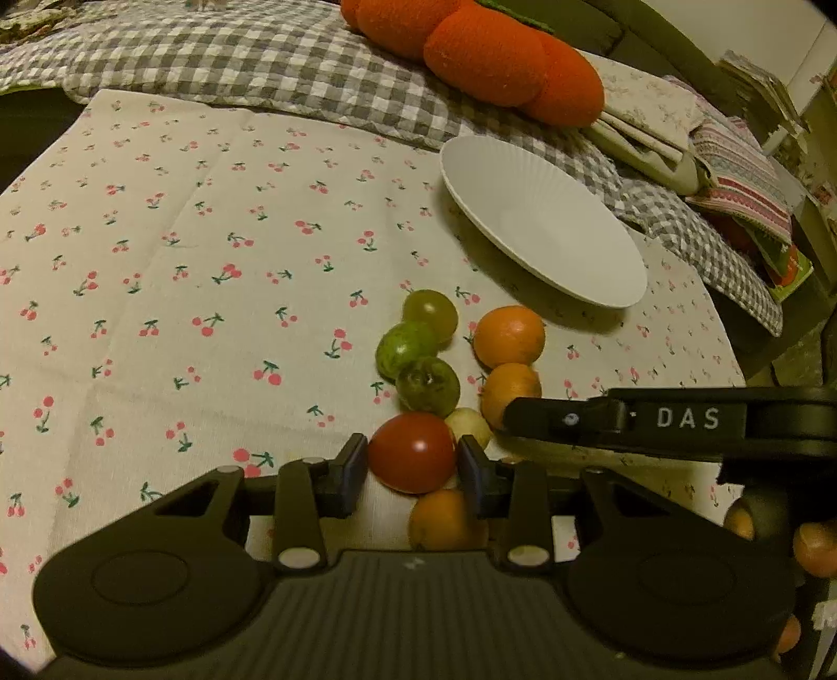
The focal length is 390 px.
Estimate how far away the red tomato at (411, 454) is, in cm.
15.8
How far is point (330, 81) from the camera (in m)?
0.304
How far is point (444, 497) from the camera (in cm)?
14.6
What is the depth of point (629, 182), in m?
0.543
